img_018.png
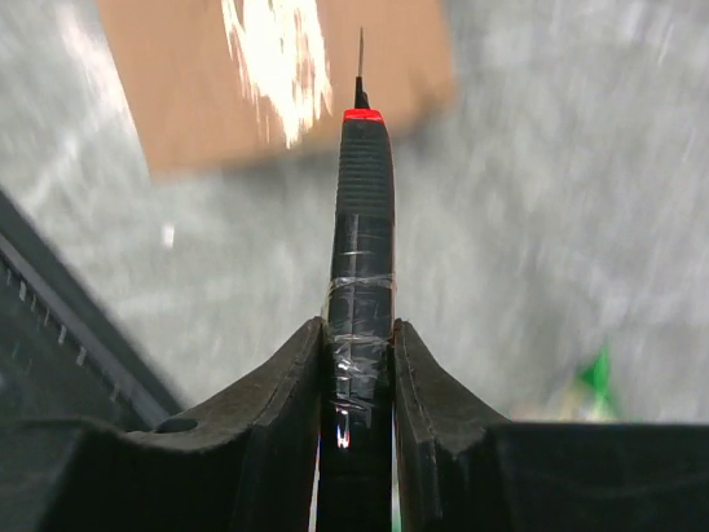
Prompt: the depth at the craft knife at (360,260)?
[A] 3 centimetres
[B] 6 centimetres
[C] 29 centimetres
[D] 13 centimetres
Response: [D] 13 centimetres

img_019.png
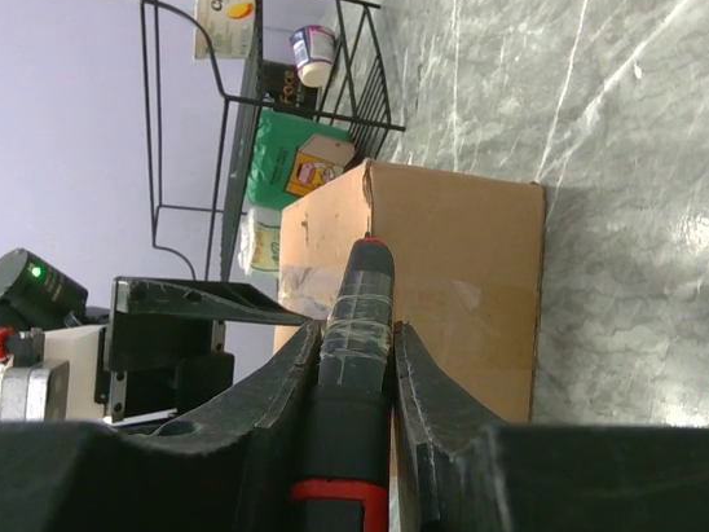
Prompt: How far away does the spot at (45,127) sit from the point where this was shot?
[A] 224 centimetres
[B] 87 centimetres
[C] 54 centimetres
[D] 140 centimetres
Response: [B] 87 centimetres

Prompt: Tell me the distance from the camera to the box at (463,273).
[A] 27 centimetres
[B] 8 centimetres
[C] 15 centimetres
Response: [A] 27 centimetres

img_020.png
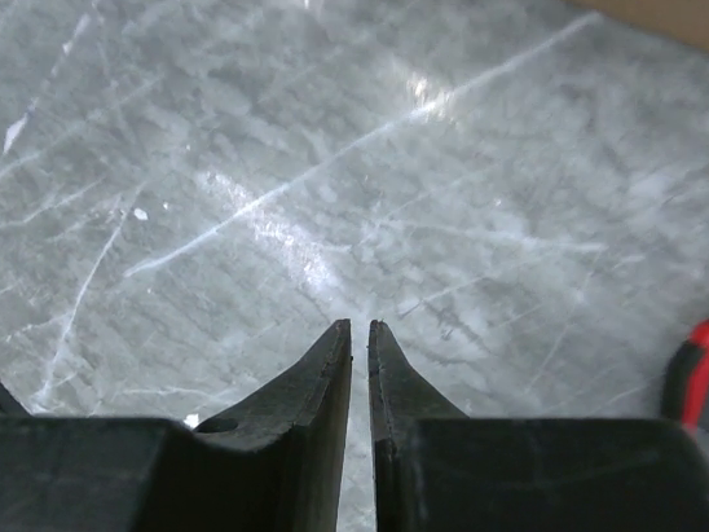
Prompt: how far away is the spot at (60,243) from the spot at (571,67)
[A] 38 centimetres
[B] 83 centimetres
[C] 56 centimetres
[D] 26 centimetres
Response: [D] 26 centimetres

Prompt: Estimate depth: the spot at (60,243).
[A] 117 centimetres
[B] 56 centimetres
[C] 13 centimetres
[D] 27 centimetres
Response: [D] 27 centimetres

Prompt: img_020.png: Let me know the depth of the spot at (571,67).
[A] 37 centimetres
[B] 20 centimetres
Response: [B] 20 centimetres

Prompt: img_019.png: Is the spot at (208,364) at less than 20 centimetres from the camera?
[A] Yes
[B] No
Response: [B] No

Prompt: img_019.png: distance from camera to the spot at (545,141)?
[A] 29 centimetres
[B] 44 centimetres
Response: [A] 29 centimetres

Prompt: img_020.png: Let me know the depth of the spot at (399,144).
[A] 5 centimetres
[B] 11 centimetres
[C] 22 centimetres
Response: [C] 22 centimetres

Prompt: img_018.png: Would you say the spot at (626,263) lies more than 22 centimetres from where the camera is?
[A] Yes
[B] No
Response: [A] Yes

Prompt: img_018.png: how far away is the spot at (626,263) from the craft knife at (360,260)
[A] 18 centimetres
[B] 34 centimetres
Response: [B] 34 centimetres

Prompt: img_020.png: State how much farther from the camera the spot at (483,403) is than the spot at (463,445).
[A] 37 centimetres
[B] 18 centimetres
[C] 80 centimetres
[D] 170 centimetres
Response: [B] 18 centimetres

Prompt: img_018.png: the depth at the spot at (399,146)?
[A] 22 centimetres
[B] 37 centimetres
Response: [B] 37 centimetres

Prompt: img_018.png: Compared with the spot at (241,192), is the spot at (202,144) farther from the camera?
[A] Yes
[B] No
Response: [B] No

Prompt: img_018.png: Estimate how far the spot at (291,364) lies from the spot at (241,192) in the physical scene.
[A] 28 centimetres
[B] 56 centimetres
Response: [A] 28 centimetres

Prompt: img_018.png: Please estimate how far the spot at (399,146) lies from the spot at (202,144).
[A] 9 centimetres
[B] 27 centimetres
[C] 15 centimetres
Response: [C] 15 centimetres

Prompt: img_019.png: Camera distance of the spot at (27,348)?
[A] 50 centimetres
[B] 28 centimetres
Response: [B] 28 centimetres

